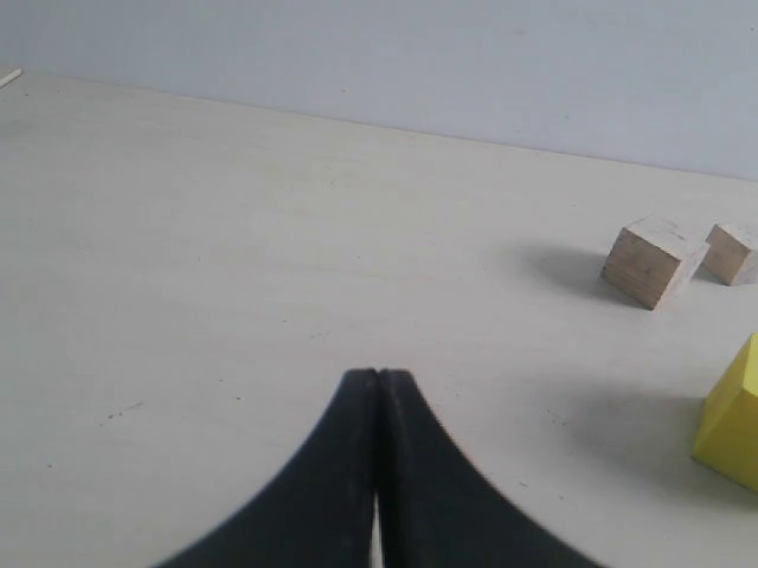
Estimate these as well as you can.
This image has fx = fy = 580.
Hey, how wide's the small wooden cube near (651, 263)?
About 2.5 inches
